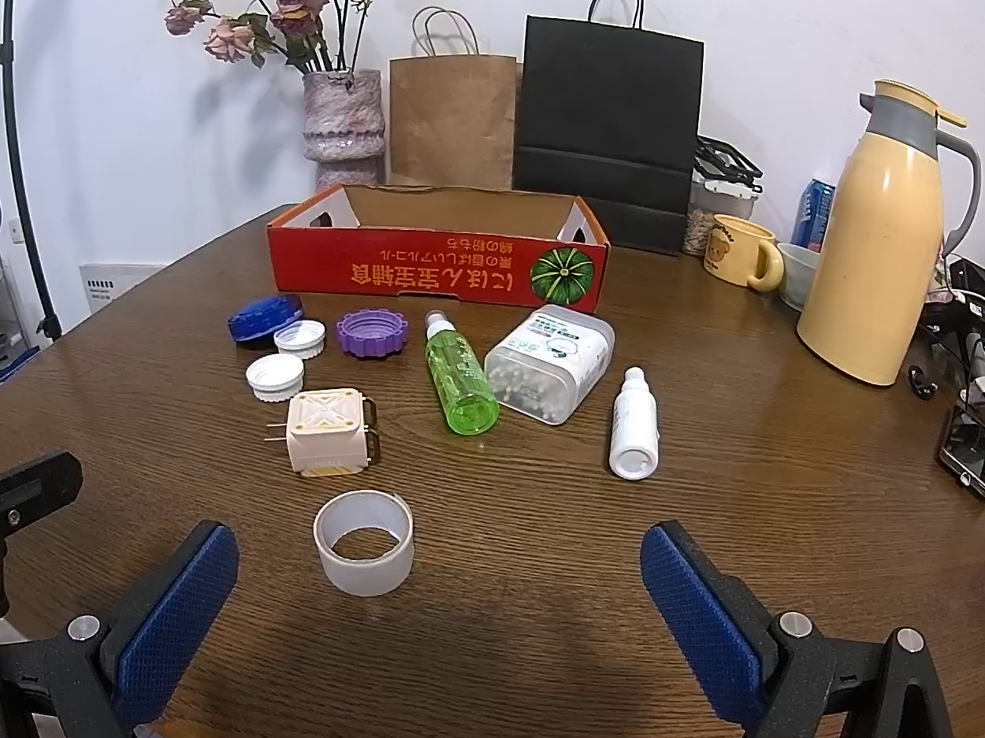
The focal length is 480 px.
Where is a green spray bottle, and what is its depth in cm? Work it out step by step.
Pixel: (467, 399)
Opposite edges: (433, 383), (478, 362)
Span in the image = √((478 - 433)² + (383 - 362)²) = 50 px
Physical span ≈ 3.1 cm
Depth = focal length · physical span / span in the image = 480 · 3.1 / 50 = 29.8 cm
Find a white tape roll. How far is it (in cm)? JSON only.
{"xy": [358, 509], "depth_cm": 22.5}
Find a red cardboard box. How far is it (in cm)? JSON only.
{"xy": [507, 246], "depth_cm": 41.7}
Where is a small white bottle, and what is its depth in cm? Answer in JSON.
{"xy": [633, 443], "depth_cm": 25.2}
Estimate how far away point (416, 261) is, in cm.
43.8
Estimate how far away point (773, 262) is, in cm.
48.9
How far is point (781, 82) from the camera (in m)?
0.53
